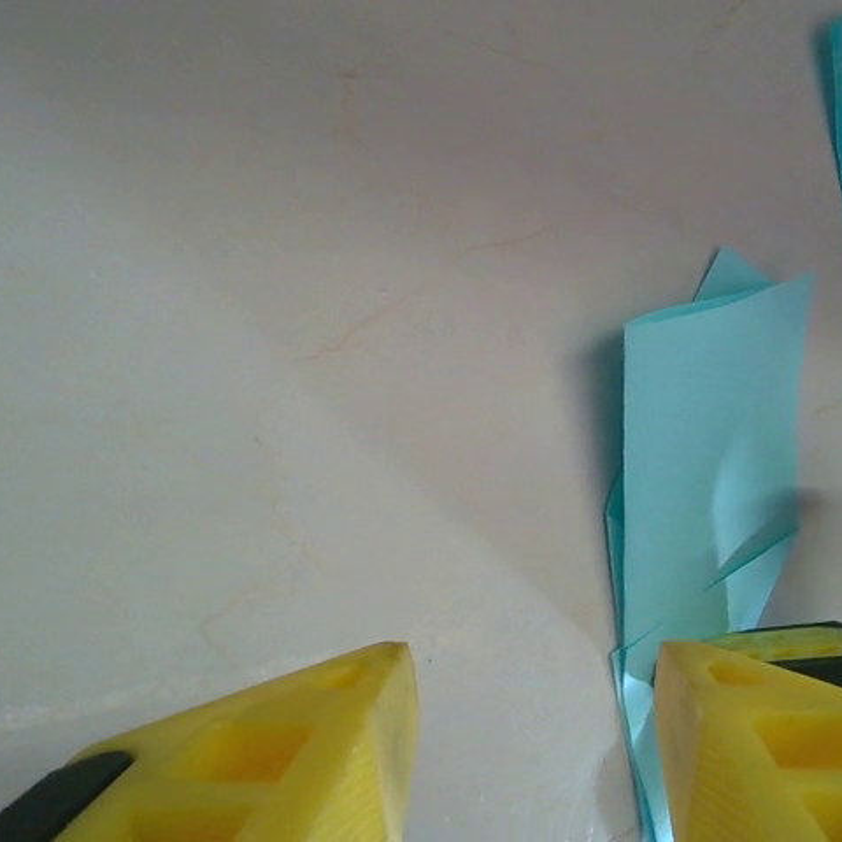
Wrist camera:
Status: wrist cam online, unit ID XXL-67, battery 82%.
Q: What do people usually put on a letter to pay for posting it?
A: A postage stamp
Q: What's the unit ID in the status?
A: The unit ID is XXL-67.
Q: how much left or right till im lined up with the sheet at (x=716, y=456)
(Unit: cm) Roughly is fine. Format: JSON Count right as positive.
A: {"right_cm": 6}
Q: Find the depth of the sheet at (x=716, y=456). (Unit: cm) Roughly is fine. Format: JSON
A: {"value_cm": 23}
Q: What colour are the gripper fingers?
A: The gripper fingers are yellow.
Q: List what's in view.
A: Two gripper fingers, a folded teal paper-like item, part of another teal item at the right edge, and a pale surface with faint veins.
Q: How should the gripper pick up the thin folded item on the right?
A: Close gently on it and lift slowly, since it looks thin and could crease or tear.
